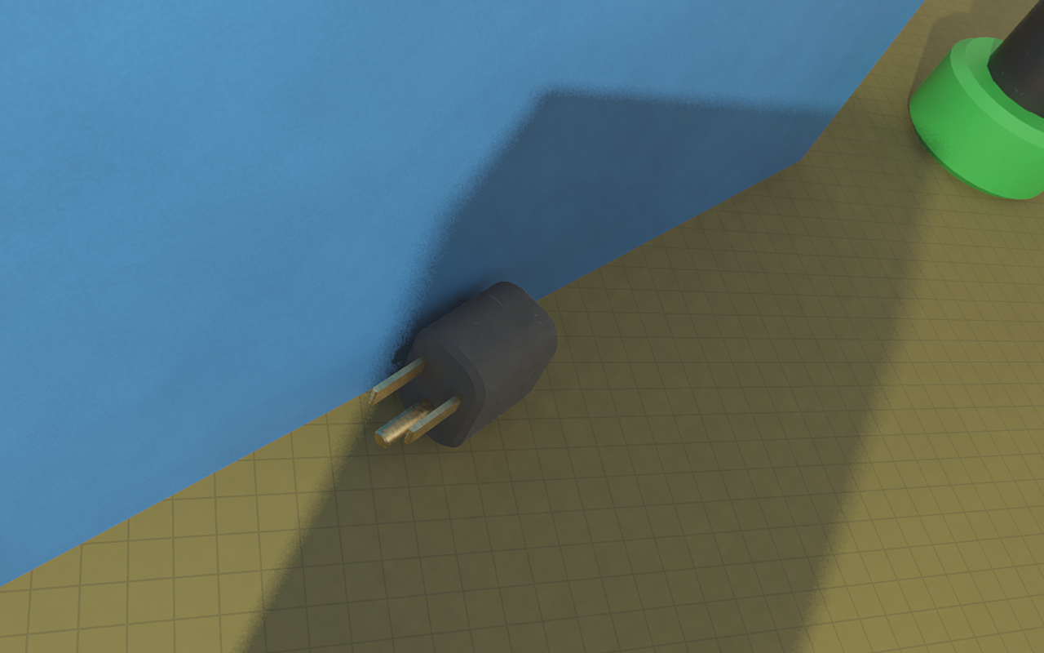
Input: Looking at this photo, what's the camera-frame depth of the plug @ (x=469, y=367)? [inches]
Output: 8.5 inches.
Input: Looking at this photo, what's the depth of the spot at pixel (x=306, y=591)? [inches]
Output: 8.3 inches.
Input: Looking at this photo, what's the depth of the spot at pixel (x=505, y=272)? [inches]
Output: 9.7 inches.
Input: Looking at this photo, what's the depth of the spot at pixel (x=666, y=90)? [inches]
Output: 8.8 inches.
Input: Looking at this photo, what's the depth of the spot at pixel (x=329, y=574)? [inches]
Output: 8.4 inches.
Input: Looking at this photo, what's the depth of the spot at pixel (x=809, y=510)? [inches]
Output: 10.6 inches.
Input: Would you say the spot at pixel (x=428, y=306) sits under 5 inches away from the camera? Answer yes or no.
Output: No.
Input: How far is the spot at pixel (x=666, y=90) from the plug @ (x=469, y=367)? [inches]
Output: 3.2 inches.
